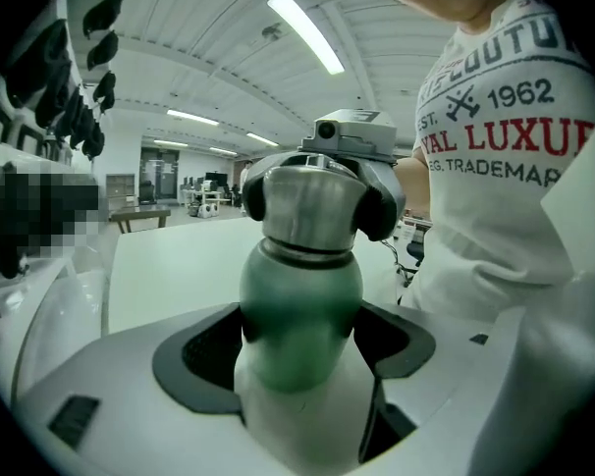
Input: Give a pixel on a bottle, and its distance along the optical axis in cm. Write "can't see it" for anything that's not in the picture.
Output: column 301, row 311, 7.7 cm
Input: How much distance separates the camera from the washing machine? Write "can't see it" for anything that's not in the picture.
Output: can't see it
Input: Estimate the distance from the camera to point column 289, row 341.
Output: Maybe 8.3 cm.
Input: What is the distance between the camera and point column 183, row 152?
Output: Maybe 418.6 cm.
